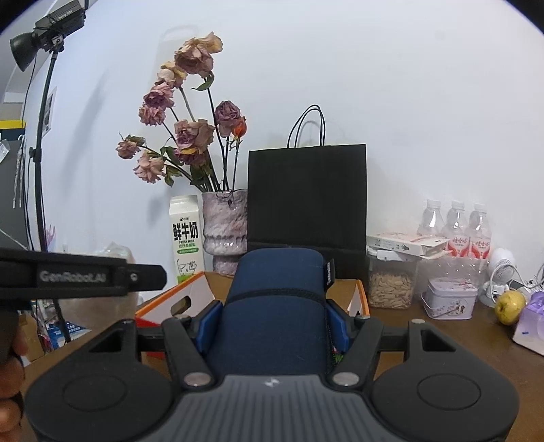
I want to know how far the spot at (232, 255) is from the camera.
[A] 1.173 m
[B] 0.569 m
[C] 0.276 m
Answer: B
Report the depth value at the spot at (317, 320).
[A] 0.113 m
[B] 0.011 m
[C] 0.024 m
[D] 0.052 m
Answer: A
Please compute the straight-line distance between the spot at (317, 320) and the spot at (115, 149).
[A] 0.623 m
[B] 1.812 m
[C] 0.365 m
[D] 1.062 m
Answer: D
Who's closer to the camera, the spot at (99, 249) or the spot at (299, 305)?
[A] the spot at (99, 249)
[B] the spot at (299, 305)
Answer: B
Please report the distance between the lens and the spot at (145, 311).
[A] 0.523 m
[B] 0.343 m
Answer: B
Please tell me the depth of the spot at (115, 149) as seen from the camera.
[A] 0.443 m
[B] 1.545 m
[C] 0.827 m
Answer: C
